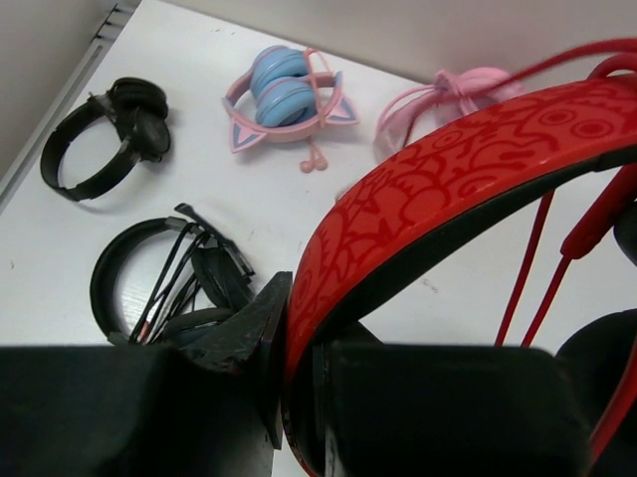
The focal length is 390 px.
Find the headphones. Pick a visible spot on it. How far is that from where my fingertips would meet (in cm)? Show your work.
Where the fingertips would meet: at (302, 285), depth: about 14.9 cm
Headphones: at (133, 104), depth: about 48.5 cm
Forward = object depth - fingertip depth = 48.5 - 14.9 = 33.6 cm
Right of the fingertips: about -22.5 cm
Down from the fingertips: about -18.9 cm
Total distance = sqrt(forward^2 + right^2 + down^2) = sqrt(33.6^2 + (-22.5)^2 + (-18.9)^2) = 44.6 cm
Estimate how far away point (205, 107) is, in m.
0.56
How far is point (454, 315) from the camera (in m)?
0.49
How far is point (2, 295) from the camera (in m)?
0.46
